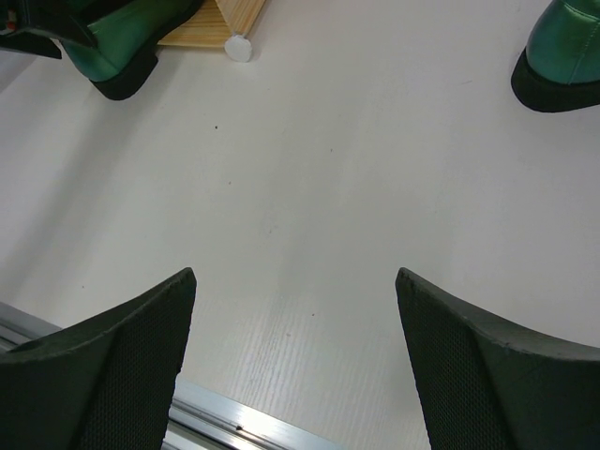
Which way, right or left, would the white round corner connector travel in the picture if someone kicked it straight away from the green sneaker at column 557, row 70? Left.
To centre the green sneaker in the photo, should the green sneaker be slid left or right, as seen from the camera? Left.
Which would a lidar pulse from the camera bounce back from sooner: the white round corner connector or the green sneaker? The green sneaker.
